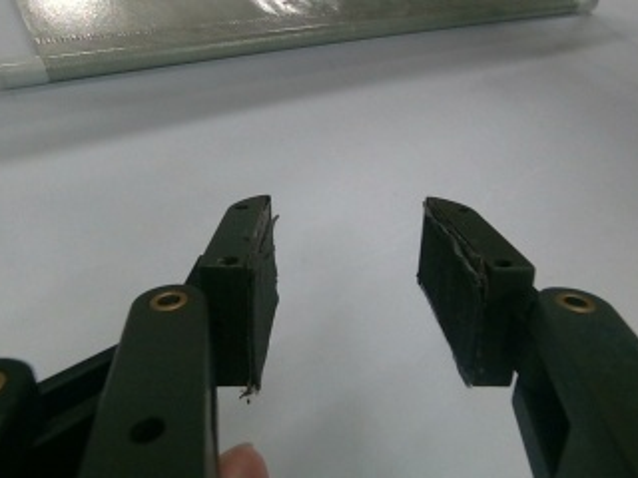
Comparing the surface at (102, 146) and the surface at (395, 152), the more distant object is the surface at (395, 152).
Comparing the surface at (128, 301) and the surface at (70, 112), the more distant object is the surface at (70, 112).
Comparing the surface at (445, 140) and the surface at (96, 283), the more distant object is the surface at (445, 140).
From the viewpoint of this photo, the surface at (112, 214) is 0.16 meters away.
